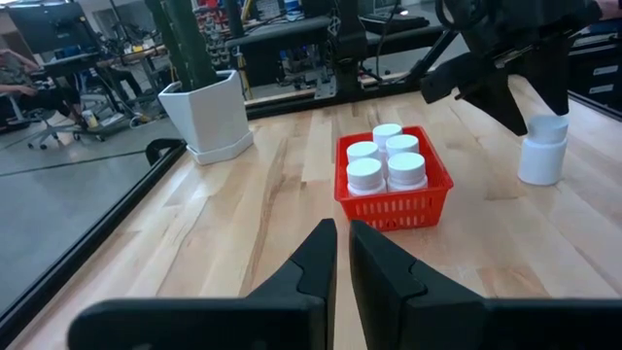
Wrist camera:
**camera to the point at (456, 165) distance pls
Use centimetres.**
37.4 cm

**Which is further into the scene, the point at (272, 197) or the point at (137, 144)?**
the point at (137, 144)

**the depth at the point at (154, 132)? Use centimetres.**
300.1 cm

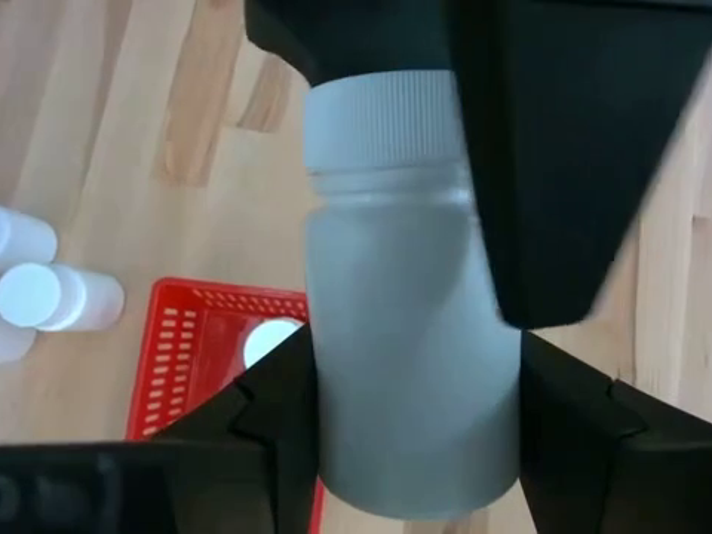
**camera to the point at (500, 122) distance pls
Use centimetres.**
5.6 cm

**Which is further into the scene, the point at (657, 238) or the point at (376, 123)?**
the point at (657, 238)

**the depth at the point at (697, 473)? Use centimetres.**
4.8 cm

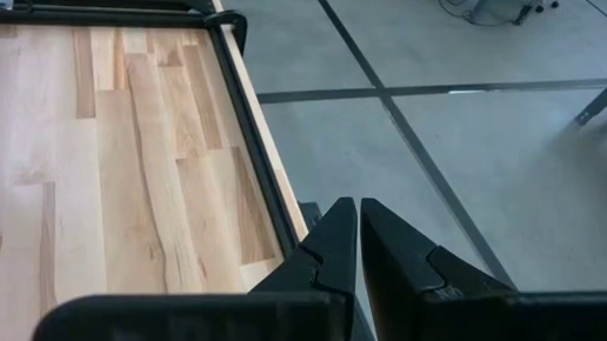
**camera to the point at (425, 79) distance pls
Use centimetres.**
233.4 cm

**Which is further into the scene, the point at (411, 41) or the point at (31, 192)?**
the point at (411, 41)

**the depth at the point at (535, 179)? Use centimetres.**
200.3 cm

